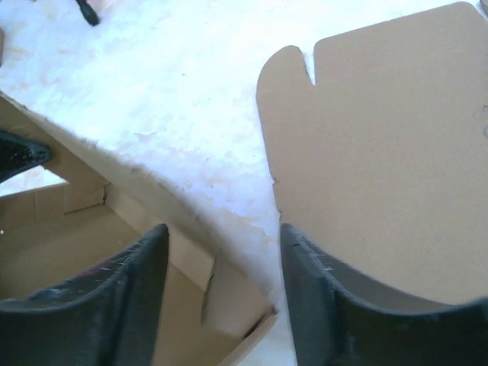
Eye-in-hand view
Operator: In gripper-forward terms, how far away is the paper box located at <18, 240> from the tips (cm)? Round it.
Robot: 5 cm along the approach axis.
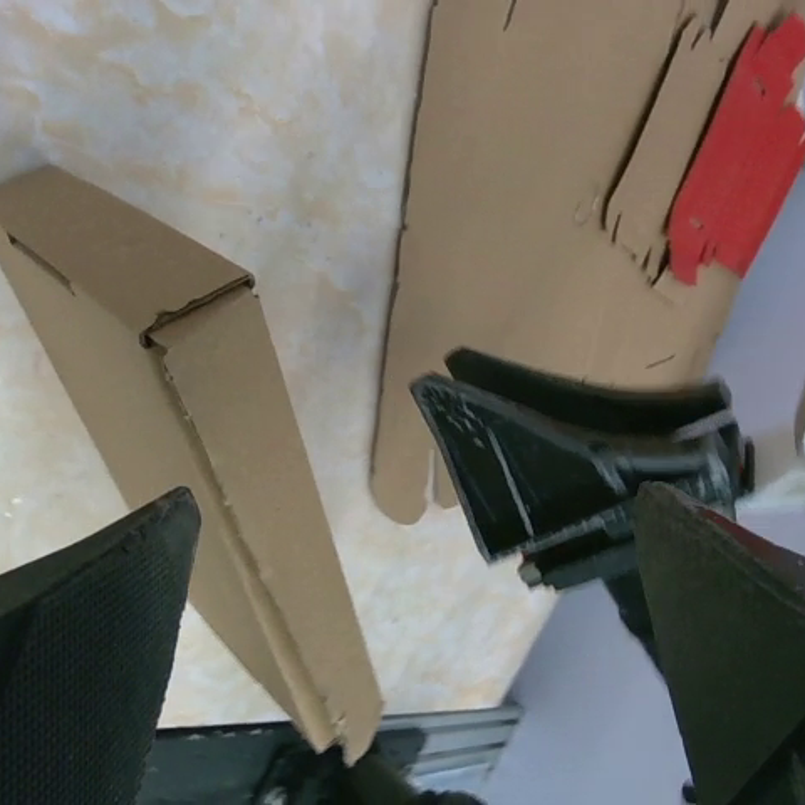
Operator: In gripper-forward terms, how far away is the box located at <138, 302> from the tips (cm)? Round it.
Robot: 4 cm along the approach axis.
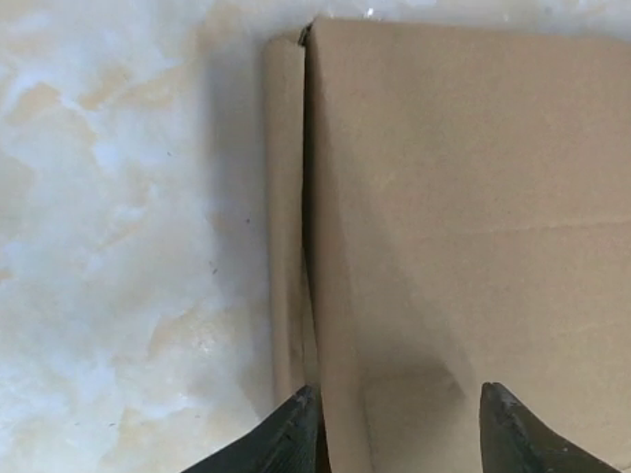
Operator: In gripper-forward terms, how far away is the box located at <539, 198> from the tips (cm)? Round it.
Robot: 6 cm along the approach axis.
